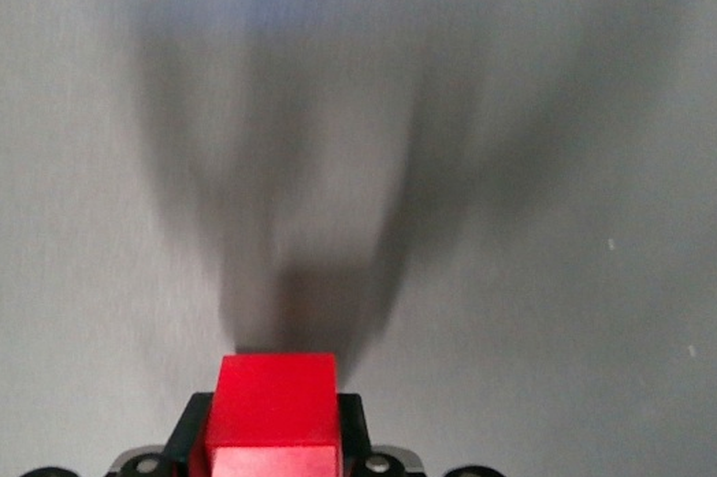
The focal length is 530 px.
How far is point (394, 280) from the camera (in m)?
0.17
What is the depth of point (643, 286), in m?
0.17
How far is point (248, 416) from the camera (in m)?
0.14
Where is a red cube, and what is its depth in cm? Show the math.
Position in the image: (272, 442)
Opposite edges: (205, 441), (339, 438)
Span in the image = sqrt((339 - 205)^2 + (441 - 438)^2) = 134 px
Actual span ≈ 3.3 cm
Depth = focal length * actual span / span in the image = 530 * 3.3 / 134 = 13.1 cm
